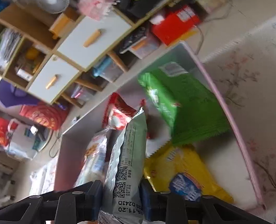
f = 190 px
Compared with the surface at (96, 131), is the surface at (12, 34) farther from the camera? Answer yes or no. -> yes
Hey, which is nearer the camera, the surface at (218, 137) or the surface at (13, 168)? -> surface at (218, 137)
Give me the range from the camera to the silver-grey foil snack bar seen at (127, 166). Give it in inches. -> 4.8
What's the camera depth reading for the surface at (67, 171) in inches? -> 11.3
